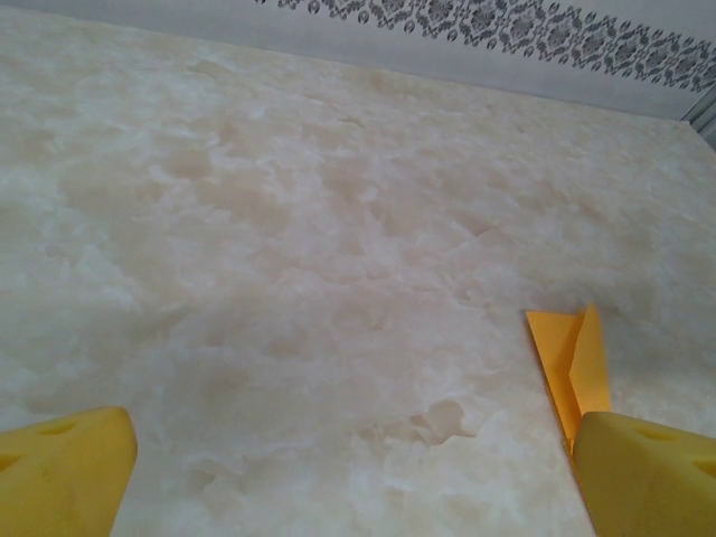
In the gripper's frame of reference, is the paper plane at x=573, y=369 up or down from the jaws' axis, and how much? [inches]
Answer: You'd move 5.1 inches down.
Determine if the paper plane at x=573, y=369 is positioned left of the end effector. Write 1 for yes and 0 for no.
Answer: 0
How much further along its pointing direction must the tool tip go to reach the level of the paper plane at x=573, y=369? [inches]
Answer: 7.3 inches along the approach axis.
